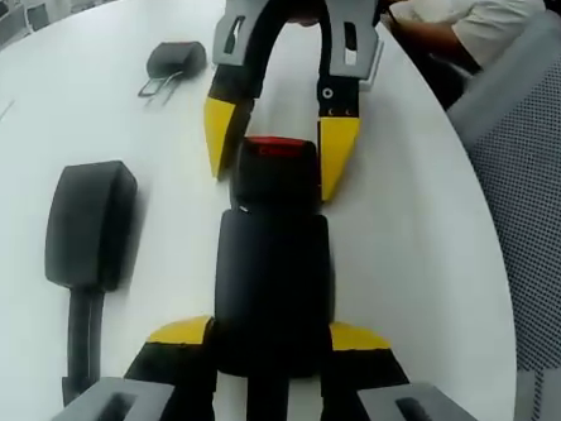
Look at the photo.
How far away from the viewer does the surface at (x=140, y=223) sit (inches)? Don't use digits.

six inches

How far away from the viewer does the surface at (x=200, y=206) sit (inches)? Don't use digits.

six inches

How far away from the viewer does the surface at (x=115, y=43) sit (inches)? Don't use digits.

eleven inches

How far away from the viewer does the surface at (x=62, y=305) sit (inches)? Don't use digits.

four inches

